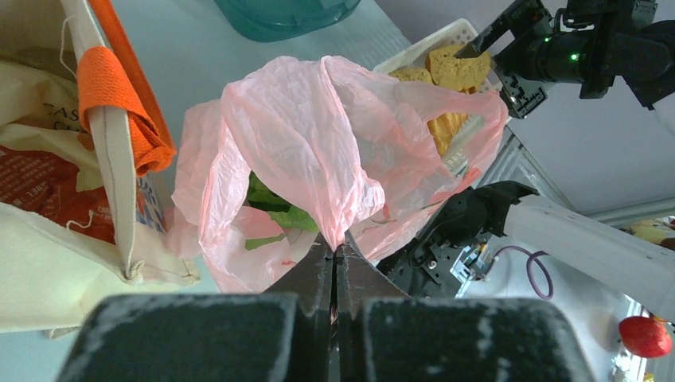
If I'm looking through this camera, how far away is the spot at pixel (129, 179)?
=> Around 195 mm.
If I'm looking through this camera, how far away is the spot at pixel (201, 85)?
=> Around 487 mm.
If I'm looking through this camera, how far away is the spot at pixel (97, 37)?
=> Around 207 mm.
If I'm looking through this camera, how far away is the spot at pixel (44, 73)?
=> Around 307 mm.
